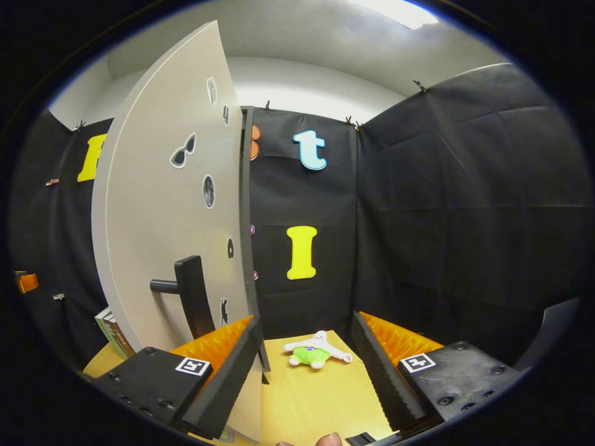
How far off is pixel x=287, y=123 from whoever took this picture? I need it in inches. It's 41.3 in away.
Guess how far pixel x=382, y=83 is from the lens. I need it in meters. The camera is 1.337 m from pixel x=382, y=83.
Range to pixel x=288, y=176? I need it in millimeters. It's about 1044 mm away.
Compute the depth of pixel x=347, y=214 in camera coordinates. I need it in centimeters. I'd estimate 118.1 cm.
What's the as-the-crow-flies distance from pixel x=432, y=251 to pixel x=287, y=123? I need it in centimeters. Roughly 108.0 cm in a straight line.
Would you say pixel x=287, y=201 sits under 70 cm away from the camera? No
